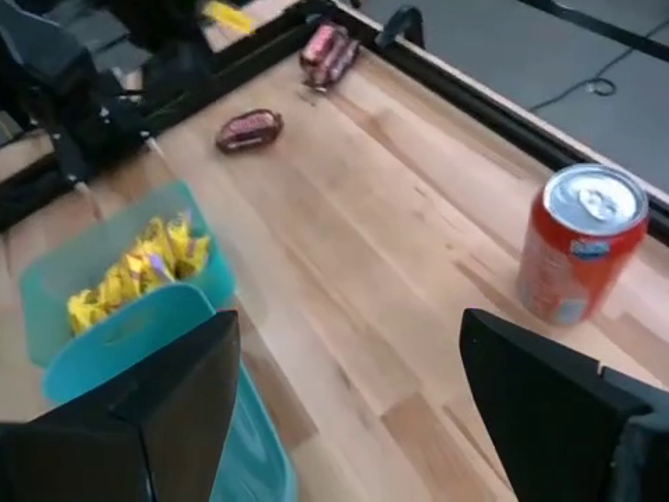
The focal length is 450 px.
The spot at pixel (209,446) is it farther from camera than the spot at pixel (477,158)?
No.

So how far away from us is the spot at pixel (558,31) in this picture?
183.8cm.

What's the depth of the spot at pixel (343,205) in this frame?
47.6cm.

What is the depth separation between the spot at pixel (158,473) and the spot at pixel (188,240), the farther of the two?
37.3cm.

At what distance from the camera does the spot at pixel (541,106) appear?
164.2cm.

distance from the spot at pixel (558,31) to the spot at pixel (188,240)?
194.9cm.

